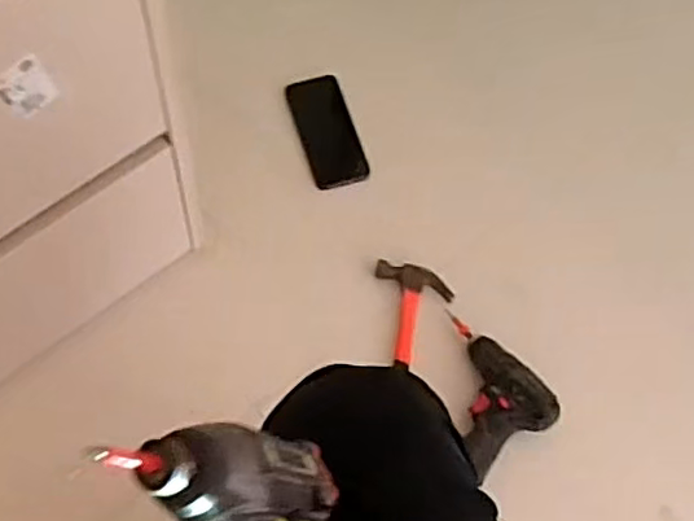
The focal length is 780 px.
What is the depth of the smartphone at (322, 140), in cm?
113.7
